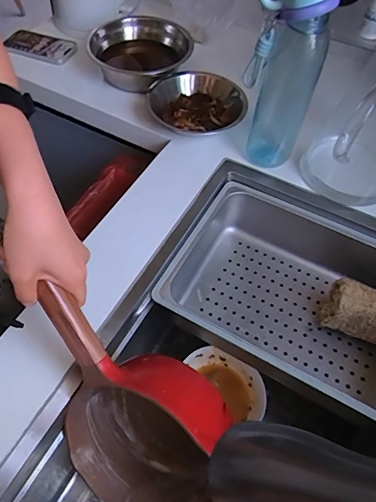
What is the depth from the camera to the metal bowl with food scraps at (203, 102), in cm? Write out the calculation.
Edge pixels: (148, 102), (248, 102)
Actual size across the line of sight ≈ 17.3 cm
Apparent size = 248 - 148 = 100 px
Focal length ≈ 400 px
Depth = focal length * actual size / apparent size = 400 * 17.3 / 100 = 69.2 cm
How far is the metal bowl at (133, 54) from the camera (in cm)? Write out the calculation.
Edge pixels: (86, 46), (194, 46)
Actual size across the line of sight ≈ 20.7 cm
Apparent size = 194 - 86 = 108 px
Depth = focal length * actual size / apparent size = 400 * 20.7 / 108 = 76.7 cm
